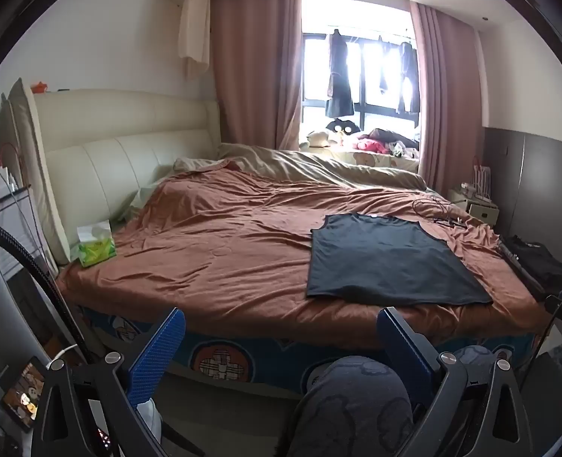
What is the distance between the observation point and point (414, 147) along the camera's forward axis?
1.896 metres

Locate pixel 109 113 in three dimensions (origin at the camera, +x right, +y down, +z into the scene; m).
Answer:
(-0.780, -0.541, 0.739)

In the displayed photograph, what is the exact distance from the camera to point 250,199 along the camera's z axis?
3.527ft

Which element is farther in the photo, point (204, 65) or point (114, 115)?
point (204, 65)

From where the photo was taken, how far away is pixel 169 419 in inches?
19.60

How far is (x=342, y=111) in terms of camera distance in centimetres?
192.0

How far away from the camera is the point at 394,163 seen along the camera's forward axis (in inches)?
71.07

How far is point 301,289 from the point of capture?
0.479 m

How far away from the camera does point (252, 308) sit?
1.384 ft

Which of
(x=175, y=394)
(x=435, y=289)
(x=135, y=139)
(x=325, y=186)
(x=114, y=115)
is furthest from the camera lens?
(x=325, y=186)

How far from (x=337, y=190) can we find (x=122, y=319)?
1.083 m

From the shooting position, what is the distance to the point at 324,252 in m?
0.620

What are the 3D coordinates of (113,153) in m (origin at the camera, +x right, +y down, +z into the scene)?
(-0.735, -0.342, 0.774)

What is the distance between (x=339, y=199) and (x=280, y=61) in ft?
4.307

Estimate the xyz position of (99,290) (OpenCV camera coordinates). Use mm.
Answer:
(-465, 151, 437)

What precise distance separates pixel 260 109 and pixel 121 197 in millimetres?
1344

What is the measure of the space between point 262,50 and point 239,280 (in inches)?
73.20

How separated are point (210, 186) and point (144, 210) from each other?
351mm

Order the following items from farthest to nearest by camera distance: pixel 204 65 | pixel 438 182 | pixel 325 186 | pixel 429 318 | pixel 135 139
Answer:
pixel 438 182, pixel 204 65, pixel 325 186, pixel 135 139, pixel 429 318

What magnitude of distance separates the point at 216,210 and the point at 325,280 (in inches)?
23.12

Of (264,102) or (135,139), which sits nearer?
(135,139)

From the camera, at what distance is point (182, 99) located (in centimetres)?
134.7
